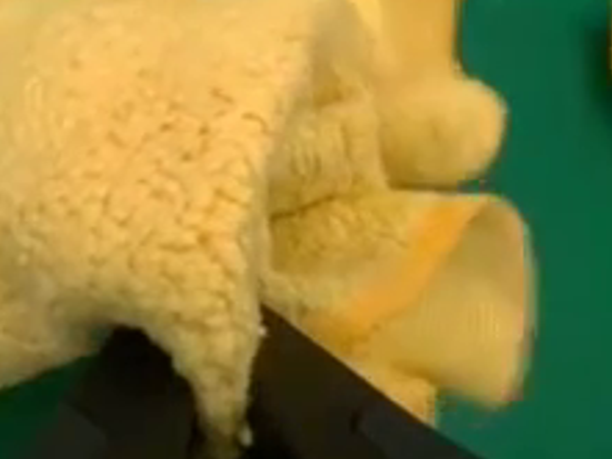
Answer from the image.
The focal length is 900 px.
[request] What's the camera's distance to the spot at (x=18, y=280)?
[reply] 3.7 in.
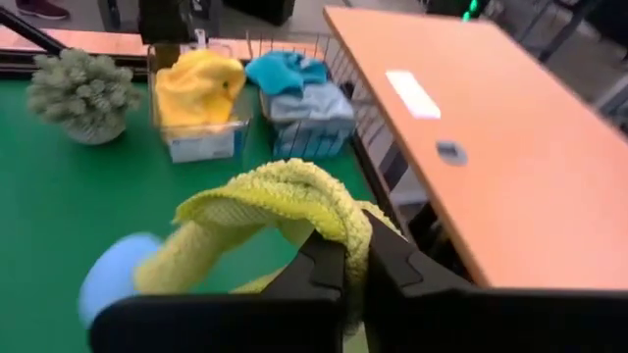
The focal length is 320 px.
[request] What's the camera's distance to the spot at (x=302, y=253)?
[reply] 2.9 in.
